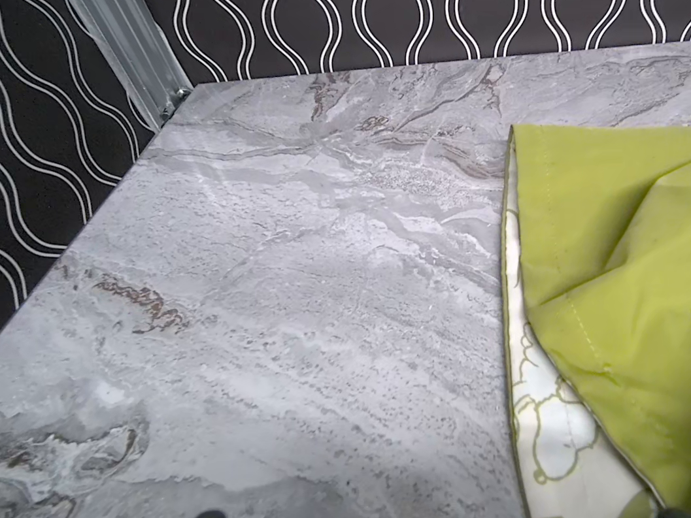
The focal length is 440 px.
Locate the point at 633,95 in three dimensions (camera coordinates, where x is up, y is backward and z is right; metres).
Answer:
(0.108, -0.275, 0.200)

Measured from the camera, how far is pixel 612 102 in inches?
10.86

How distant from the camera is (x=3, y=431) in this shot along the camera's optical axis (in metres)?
0.22

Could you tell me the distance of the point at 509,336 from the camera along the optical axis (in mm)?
176

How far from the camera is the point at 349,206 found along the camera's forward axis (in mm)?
268

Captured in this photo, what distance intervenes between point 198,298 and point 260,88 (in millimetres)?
218

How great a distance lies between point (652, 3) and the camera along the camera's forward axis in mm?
334

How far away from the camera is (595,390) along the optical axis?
0.15 m

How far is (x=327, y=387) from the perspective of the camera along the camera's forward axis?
0.623 feet

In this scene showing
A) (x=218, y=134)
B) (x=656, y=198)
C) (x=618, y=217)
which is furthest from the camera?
(x=218, y=134)

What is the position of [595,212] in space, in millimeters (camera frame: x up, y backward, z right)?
(23, -203, 127)

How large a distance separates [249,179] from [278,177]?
2.0 cm

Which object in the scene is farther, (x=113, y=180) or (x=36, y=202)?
(x=113, y=180)

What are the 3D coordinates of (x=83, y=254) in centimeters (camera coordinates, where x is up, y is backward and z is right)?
(0.1, -29.9, -14.7)

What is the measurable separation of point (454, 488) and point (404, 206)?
5.93 inches

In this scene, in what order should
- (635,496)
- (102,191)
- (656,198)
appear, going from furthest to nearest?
(102,191), (656,198), (635,496)

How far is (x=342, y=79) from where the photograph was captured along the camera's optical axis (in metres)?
0.38

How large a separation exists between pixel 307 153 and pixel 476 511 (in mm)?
242

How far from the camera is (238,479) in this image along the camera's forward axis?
17.4 cm

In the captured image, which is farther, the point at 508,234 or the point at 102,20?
the point at 102,20

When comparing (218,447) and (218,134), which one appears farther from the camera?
(218,134)

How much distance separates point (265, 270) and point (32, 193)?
8.55 inches

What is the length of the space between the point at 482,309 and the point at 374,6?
30.6 cm
